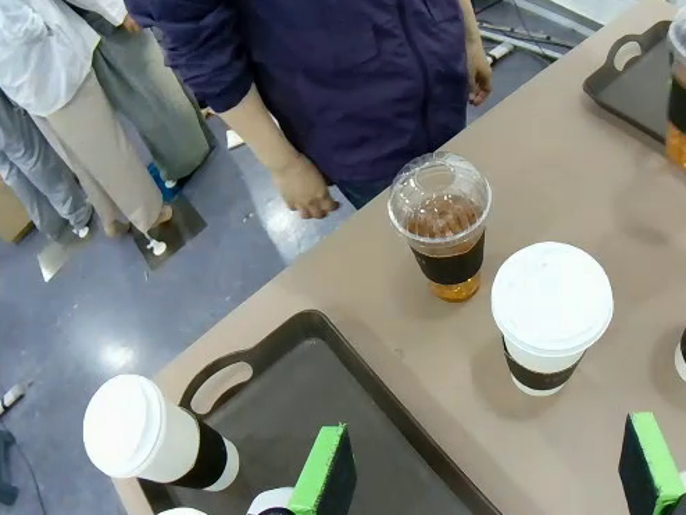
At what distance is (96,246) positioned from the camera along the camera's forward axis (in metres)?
2.183

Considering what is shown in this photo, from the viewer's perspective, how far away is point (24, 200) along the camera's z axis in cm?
206.6

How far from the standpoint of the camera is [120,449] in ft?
1.183

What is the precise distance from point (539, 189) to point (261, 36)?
0.405m

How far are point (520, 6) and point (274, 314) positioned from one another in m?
2.417

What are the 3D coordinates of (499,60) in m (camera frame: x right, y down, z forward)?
(0.704, -0.918, 2.127)

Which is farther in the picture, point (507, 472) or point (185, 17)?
point (185, 17)

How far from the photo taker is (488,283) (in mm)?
540

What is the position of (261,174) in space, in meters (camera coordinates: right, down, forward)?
(-0.343, -0.350, 2.080)

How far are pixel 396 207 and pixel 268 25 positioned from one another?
0.327 metres

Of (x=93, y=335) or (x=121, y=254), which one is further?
(x=121, y=254)

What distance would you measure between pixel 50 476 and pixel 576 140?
2003mm

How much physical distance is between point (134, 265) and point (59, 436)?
779 millimetres

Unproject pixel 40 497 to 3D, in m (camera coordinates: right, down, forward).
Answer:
(-1.190, 0.900, 1.545)

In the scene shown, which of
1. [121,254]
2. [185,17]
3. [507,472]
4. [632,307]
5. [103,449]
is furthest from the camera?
[121,254]

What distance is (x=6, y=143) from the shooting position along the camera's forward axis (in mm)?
1752

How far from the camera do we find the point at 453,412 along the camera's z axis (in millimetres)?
474

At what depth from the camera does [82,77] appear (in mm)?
1452

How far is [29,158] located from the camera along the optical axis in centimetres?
188.2

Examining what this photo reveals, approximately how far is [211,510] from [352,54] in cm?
57.3

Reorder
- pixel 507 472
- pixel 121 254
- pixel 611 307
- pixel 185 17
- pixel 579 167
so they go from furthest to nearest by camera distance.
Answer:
pixel 121 254
pixel 579 167
pixel 185 17
pixel 507 472
pixel 611 307

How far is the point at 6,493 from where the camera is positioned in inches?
60.54

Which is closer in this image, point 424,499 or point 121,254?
point 424,499
